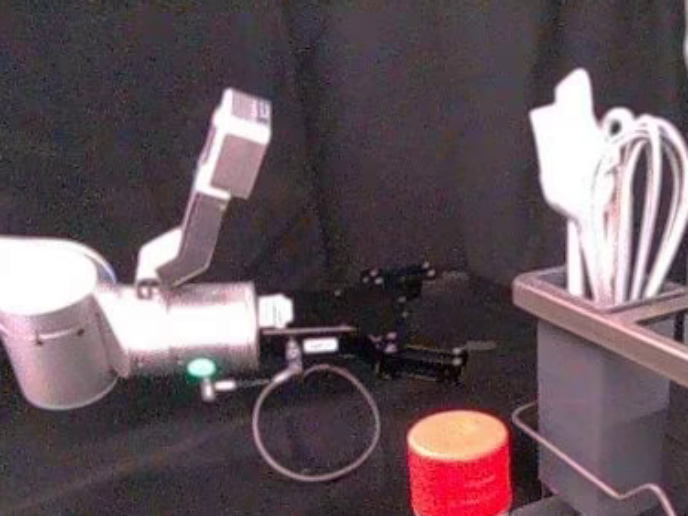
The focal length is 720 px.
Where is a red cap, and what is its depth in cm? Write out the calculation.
Location: (458, 449)
Opposite edges: (410, 472), (507, 466)
Size in the image = sqrt((507 - 410)^2 + (472 - 466)^2) = 97 px
Actual size ≈ 2.7 cm
Distance from the camera = focal length * actual size / size in the image = 720 * 2.7 / 97 = 20.0 cm
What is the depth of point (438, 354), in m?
0.449
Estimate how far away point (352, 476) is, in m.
0.501
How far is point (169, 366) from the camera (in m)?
0.434
